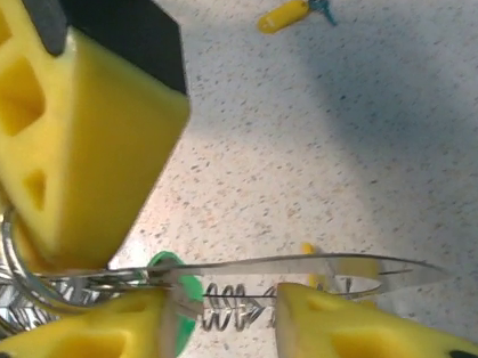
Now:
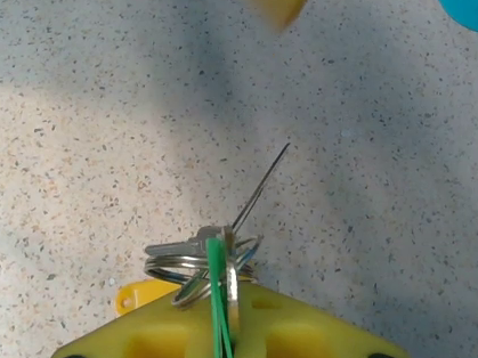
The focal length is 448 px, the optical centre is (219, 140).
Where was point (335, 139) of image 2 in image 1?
out of view
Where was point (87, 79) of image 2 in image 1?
[234, 117]
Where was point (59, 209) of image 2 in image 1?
[217, 238]
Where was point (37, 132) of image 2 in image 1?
[194, 169]
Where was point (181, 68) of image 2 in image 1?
[322, 96]
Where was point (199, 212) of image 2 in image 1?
[351, 236]
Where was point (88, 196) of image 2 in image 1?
[241, 225]
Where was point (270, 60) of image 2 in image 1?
[416, 75]
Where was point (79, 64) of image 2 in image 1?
[226, 104]
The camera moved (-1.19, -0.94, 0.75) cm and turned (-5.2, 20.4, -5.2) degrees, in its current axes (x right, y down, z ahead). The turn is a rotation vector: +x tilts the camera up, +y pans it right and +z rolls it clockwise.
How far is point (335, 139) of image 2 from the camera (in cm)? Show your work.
Same point in image 1: out of view, so can't triangulate
Depth ≈ 32.7 cm
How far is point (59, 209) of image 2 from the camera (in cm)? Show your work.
Same point in image 1: (217, 238)
Lens distortion: small
Corrected for the turn = (217, 238) rotated by (5.2, -20.4, 5.2) degrees = (44, 193)
Parallax in y = 193 − 209 = -16 px
Pixels from centre = 193 − 140 = 53 px
Depth = (focal length × move down − pixels from centre × move ahead) / parallax = (448 × (-0.94) − 53 × 0.75) / (-16) = (-421.12 − 39.75) / (-16) = -460.87 / (-16) = 28.8 cm
